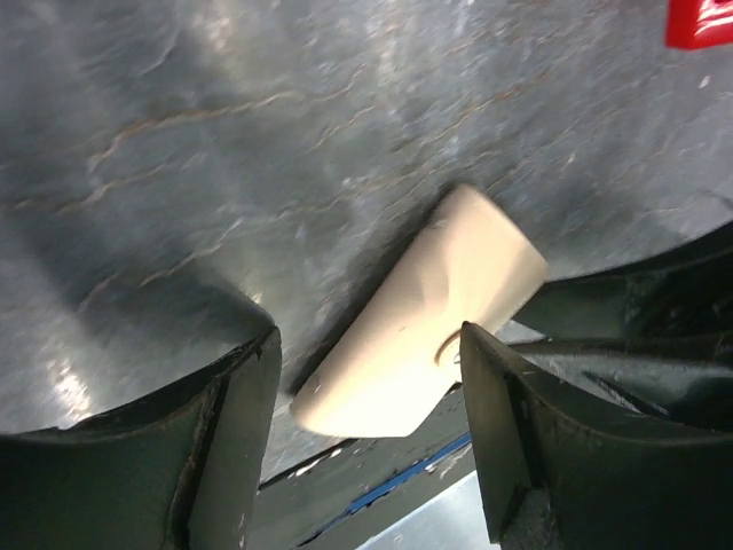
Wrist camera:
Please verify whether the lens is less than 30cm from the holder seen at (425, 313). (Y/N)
Y.
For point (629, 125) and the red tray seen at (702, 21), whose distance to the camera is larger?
point (629, 125)
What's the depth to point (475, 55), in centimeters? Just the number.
13.6
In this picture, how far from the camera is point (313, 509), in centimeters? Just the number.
22.9
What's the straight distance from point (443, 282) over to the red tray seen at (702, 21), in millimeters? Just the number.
111
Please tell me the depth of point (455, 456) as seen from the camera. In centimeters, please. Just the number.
29.1
